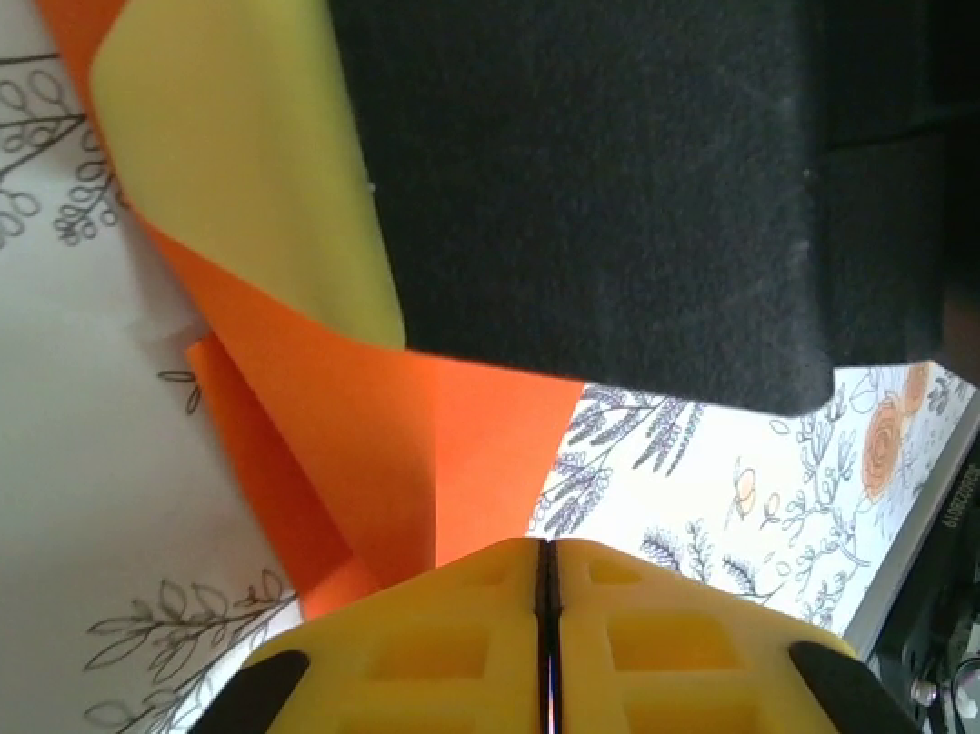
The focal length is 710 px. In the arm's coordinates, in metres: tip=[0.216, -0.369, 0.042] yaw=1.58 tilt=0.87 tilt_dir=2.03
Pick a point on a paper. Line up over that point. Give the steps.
Paper: pixel (386, 438)
Where the gripper would land: (445, 524)
Error right in the image ≈ -0.010 m
Error up in the image ≈ 0.015 m
Image right, in the arm's axes = (cos(yaw), sin(yaw)) = (cos(1.58), sin(1.58)) = (-0.009, 1.000)
Image up, in the arm's axes = (-sin(yaw), cos(yaw)) = (-1.000, -0.009)
Move = error right × image right + error up × image up = -0.010 × (-0.009, 1.000) + 0.015 × (-1.000, -0.009) = (-0.015, -0.010) m
Target = tip + move = (0.216, -0.369) + (-0.015, -0.010) = (0.201, -0.379) m
Length of the move = √((-0.015)² + (-0.010)²) = 0.018 m
Already lined up (within 0.02 m)? 0.018 < 0.02, so yes
